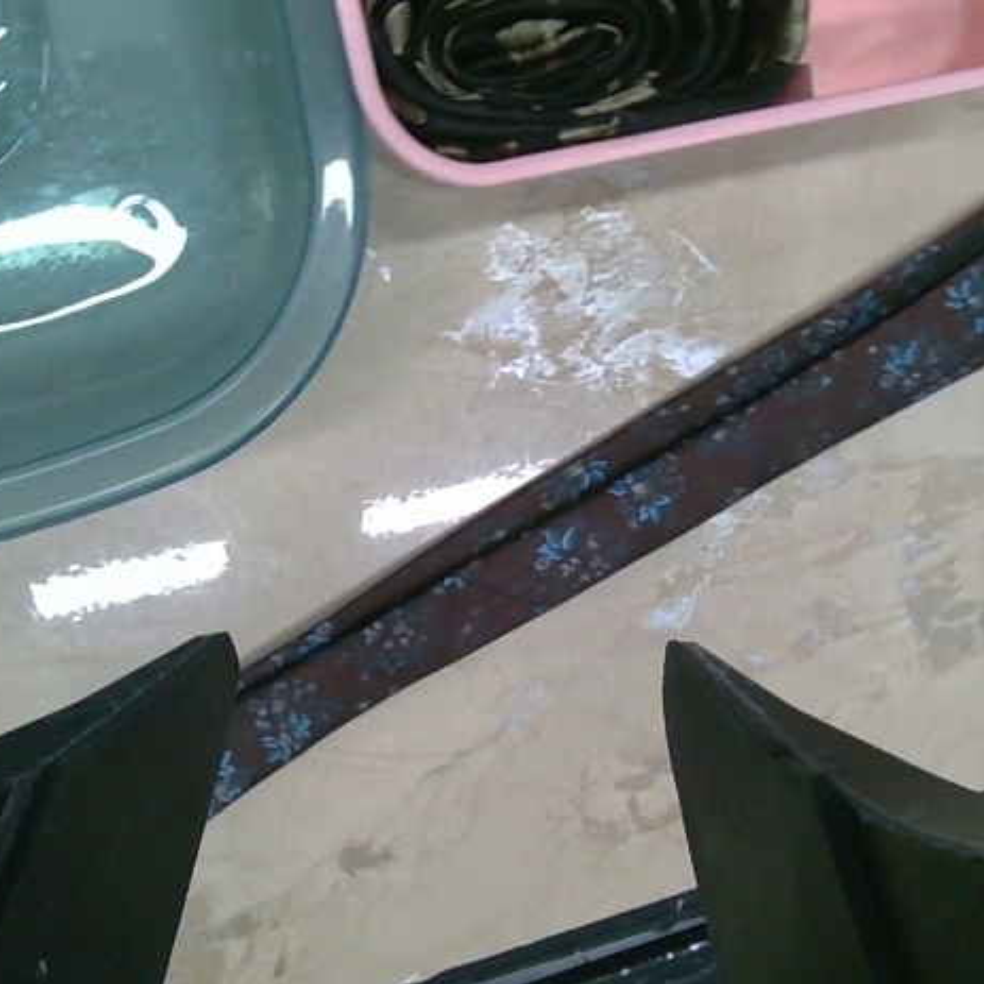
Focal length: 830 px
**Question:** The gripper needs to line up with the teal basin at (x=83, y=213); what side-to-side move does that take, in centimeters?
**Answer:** 11.6 to the left

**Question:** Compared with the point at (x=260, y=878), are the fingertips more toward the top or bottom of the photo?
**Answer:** top

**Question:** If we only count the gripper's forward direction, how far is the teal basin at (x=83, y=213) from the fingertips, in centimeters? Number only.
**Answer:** 15.9

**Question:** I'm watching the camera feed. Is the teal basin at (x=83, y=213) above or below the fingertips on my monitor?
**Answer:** above

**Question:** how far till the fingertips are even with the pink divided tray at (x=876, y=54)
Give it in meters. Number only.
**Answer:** 0.235

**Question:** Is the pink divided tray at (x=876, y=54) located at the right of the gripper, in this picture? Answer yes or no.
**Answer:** yes

